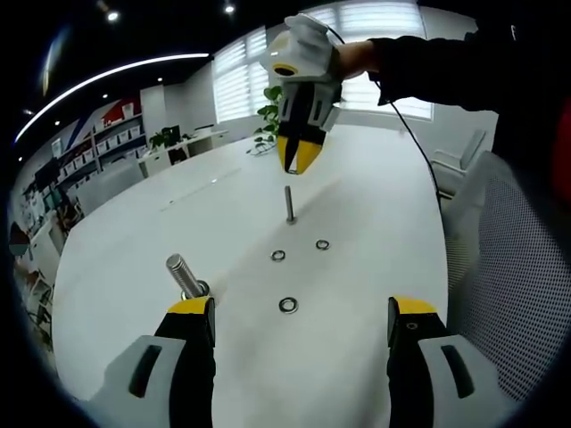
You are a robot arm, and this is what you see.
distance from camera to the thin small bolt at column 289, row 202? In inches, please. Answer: around 11.1 inches
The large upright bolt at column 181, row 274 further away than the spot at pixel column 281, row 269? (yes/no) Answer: no
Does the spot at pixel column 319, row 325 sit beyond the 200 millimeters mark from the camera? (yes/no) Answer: no
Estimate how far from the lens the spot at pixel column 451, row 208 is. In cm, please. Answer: around 26.6 centimeters
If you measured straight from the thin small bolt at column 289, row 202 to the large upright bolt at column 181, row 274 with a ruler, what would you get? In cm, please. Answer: around 18.3 centimeters
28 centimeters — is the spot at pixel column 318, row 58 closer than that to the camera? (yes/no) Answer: yes
